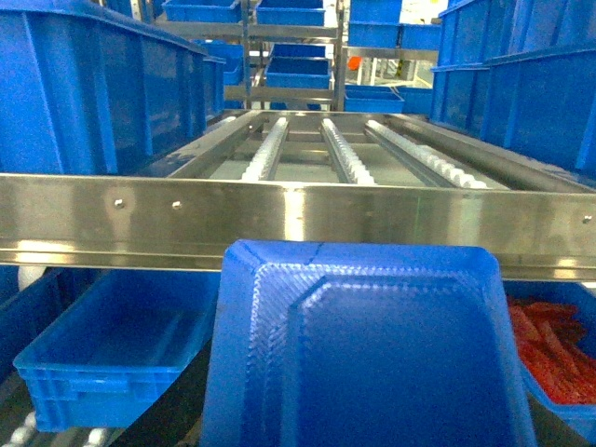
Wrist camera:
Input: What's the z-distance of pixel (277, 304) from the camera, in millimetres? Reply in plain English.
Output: About 66 mm from the camera.
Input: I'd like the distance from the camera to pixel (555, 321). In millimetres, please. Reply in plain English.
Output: Its depth is about 965 mm.
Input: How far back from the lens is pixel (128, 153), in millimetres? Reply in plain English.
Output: Depth: 435 mm.
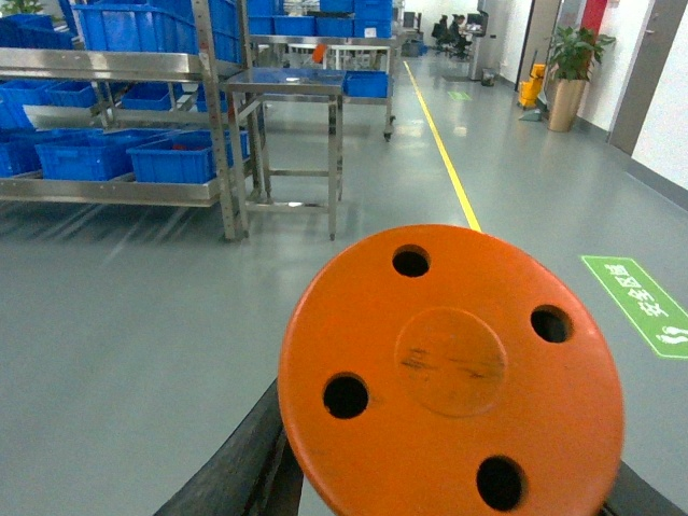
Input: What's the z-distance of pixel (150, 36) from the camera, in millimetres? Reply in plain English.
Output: About 1730 mm from the camera.
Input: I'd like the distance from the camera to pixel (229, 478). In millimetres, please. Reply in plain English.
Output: Its depth is about 68 mm.
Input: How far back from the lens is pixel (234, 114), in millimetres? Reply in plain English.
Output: Depth: 2020 mm.
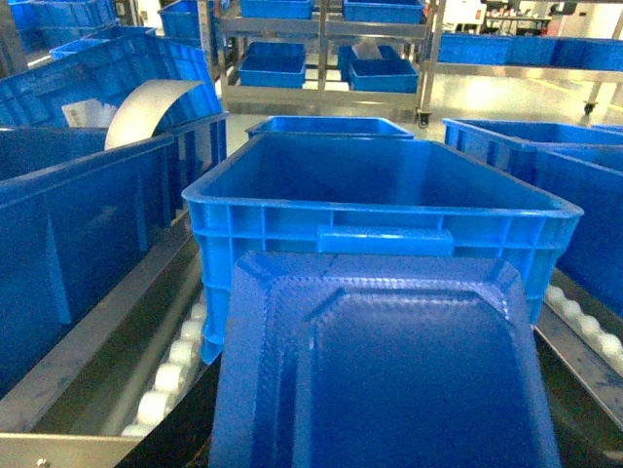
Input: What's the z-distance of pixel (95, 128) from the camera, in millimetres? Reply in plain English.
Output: About 658 mm from the camera.
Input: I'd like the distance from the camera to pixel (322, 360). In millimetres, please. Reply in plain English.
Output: Its depth is about 68 mm.
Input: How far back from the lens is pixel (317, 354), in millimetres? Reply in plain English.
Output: Depth: 69 mm.
